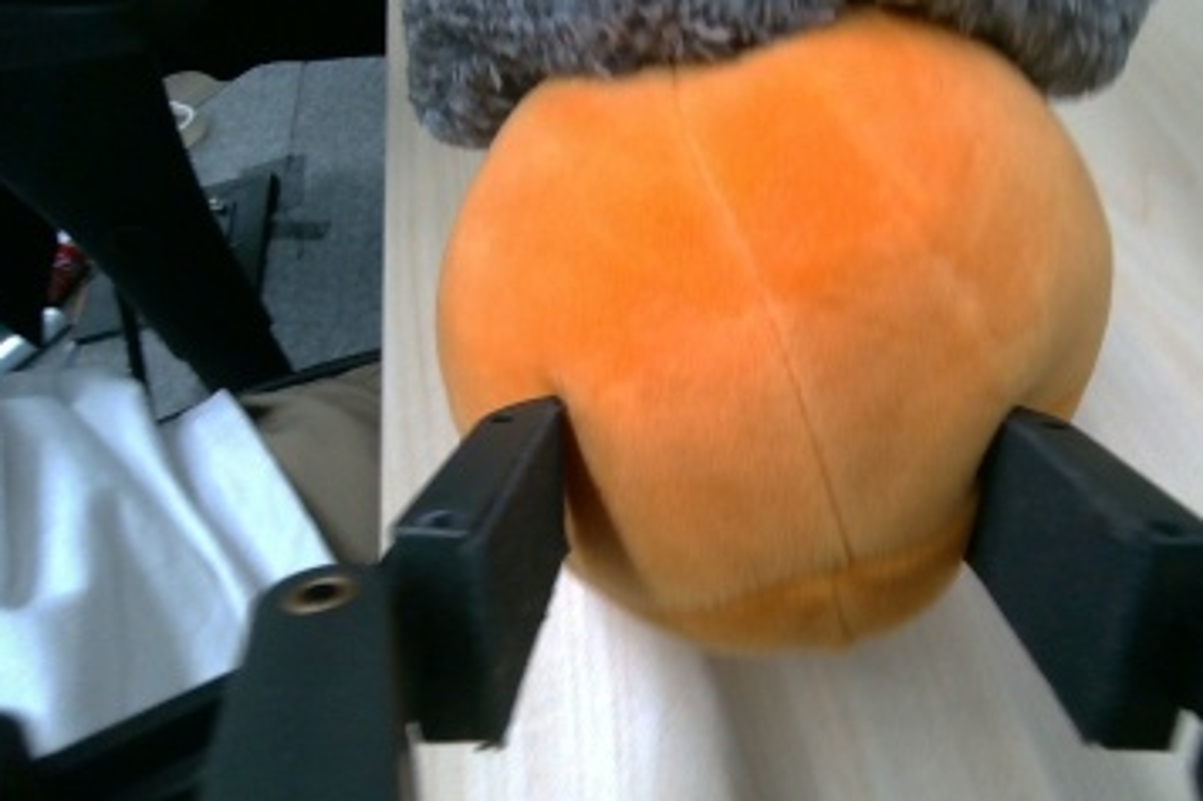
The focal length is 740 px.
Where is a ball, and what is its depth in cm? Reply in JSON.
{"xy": [772, 312], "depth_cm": 8.5}
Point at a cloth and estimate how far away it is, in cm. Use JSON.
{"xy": [657, 32], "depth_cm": 9.2}
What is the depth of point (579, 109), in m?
0.114
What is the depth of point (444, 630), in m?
0.068
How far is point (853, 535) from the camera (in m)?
0.087
